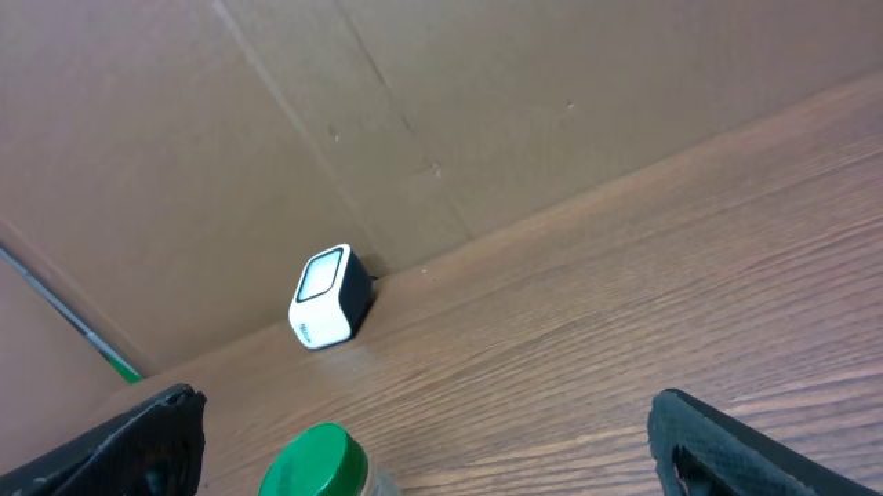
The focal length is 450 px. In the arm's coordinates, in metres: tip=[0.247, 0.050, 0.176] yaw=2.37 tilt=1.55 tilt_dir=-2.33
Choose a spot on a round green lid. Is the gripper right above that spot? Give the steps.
Round green lid: pixel (320, 466)
Going straight down, the gripper lands: below the image
Error right in the image ~ -0.143 m
Error up in the image ~ 0.114 m
Image right, in the arm's axes = (cos(yaw), sin(yaw)) = (cos(2.37), sin(2.37)) = (-0.717, 0.697)
Image up, in the arm's axes = (-sin(yaw), cos(yaw)) = (-0.697, -0.717)
Move = error right * image right + error up * image up = -0.143 * (-0.717, 0.697) + 0.114 * (-0.697, -0.717) = (0.023, -0.181) m
Goal = tip + move = (0.247, 0.050) + (0.023, -0.181) = (0.270, -0.131) m
Distance to move = sqrt(0.023**2 + (-0.181)**2) = 0.182 m
Lined up (within 0.02 m)? 0.182 >= 0.02, so no
